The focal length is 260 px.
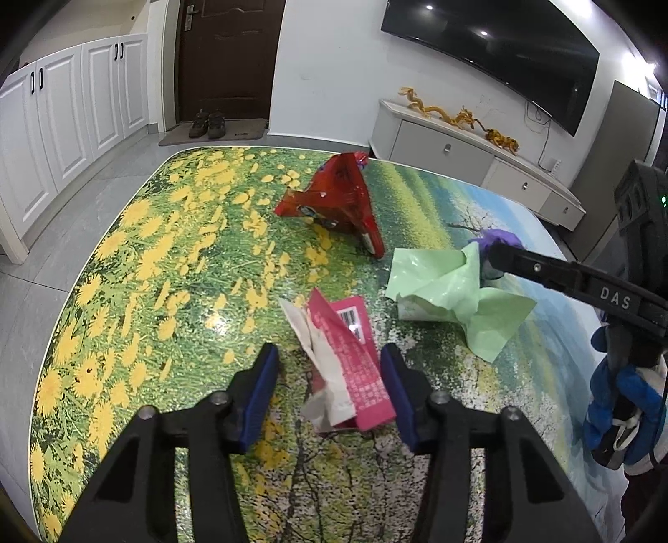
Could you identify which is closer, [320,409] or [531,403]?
[320,409]

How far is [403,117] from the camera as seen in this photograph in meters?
0.980

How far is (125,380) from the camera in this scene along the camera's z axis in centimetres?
10.0

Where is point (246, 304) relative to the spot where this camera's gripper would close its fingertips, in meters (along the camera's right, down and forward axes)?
(-0.050, -0.021, 0.017)

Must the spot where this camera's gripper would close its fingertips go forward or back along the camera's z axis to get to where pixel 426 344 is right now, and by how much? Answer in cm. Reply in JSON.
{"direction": "forward", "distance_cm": 1.9}

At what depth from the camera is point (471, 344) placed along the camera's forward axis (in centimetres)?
14.9

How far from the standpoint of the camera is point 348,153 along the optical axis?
12.6 centimetres

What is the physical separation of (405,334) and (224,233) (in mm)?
148

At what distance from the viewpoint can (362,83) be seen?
1080 millimetres

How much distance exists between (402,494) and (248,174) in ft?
0.959

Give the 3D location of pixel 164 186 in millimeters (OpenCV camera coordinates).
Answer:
(-174, -100, 215)

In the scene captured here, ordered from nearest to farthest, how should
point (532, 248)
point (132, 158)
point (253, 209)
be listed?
point (253, 209) → point (532, 248) → point (132, 158)

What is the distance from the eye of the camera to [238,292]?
15.2 centimetres

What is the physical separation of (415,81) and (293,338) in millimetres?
1524

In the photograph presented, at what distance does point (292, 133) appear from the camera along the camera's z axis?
52.47 inches

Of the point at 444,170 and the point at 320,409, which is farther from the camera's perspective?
the point at 444,170

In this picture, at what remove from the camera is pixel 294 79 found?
1069 millimetres

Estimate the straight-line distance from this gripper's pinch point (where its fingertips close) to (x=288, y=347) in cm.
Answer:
2.3

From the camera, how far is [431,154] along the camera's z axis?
111.8 cm

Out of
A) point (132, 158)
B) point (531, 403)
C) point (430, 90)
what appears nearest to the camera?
point (531, 403)

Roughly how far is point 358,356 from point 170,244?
0.520 feet

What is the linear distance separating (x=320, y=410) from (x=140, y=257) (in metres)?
0.166

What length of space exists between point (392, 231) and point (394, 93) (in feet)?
4.501

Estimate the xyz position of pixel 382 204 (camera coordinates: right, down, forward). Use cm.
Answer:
(5.1, -7.5, 24.2)

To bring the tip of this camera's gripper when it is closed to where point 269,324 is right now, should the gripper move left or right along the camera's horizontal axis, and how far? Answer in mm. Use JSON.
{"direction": "left", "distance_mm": 34}

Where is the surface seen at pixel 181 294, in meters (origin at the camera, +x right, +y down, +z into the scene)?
(-0.094, 0.008, 0.143)

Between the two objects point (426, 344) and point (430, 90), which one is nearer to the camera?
point (426, 344)
